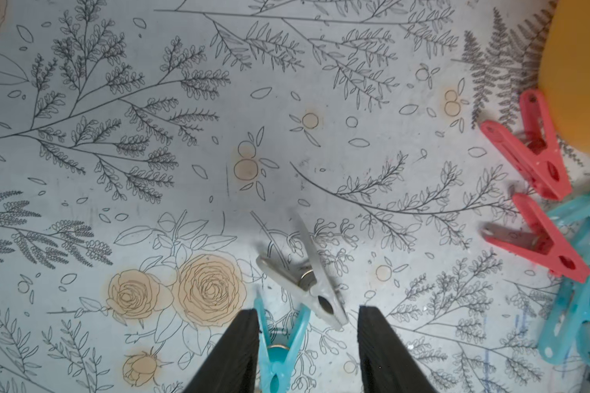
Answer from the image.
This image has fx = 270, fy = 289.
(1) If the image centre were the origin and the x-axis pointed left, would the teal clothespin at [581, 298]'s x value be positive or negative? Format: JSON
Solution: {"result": "negative"}
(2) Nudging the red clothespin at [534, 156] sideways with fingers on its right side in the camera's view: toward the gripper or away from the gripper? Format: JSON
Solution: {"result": "toward the gripper"}
